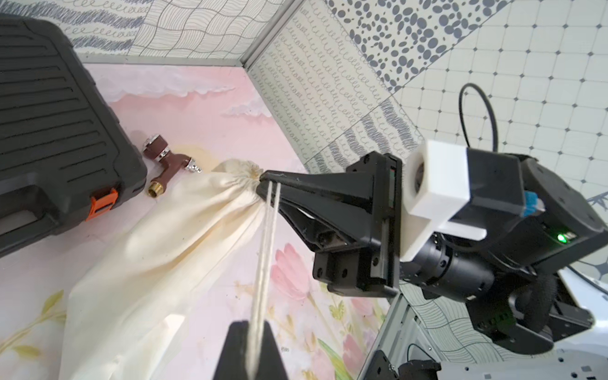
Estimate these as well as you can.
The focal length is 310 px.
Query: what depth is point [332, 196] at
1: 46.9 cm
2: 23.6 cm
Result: 2
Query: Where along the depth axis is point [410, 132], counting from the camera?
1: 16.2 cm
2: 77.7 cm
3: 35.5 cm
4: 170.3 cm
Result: 2
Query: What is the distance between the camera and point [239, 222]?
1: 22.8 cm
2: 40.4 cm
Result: 1
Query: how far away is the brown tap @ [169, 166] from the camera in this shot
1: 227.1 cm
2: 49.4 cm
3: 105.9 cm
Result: 2
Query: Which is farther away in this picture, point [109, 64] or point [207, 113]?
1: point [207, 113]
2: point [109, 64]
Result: 1
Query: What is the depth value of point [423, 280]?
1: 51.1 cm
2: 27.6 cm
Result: 2
